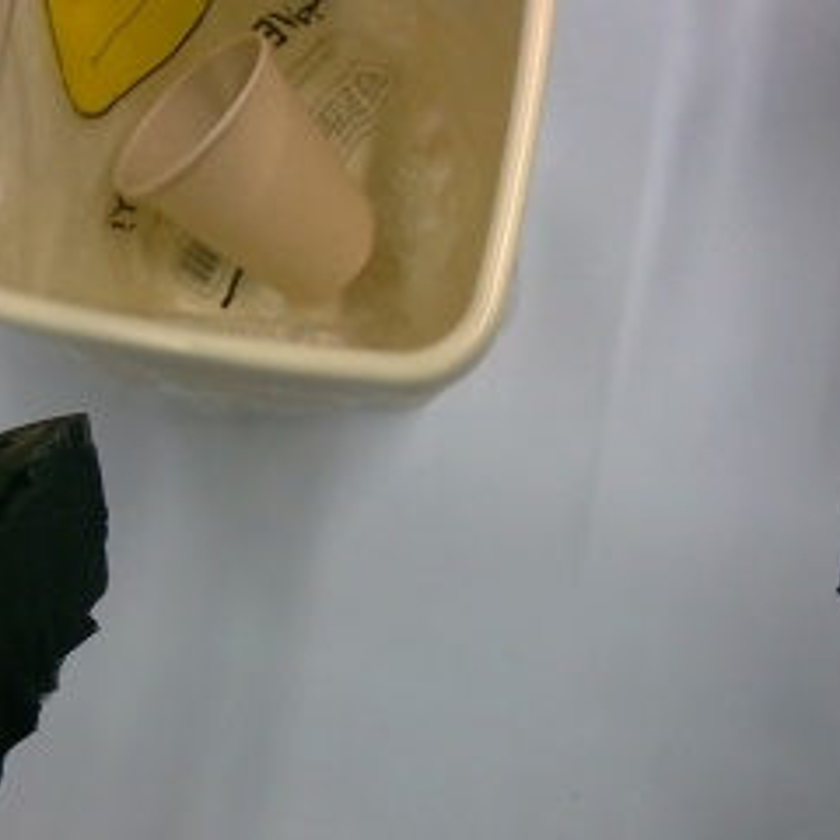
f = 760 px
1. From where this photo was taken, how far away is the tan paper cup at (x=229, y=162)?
9.9in
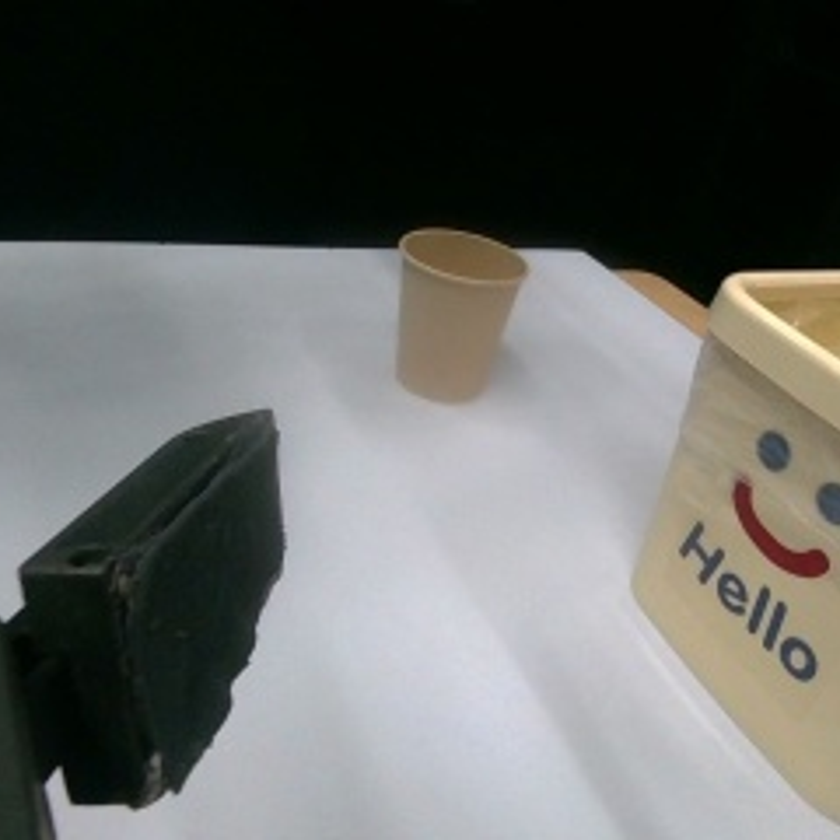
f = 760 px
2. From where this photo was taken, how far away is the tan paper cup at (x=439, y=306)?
16.1in
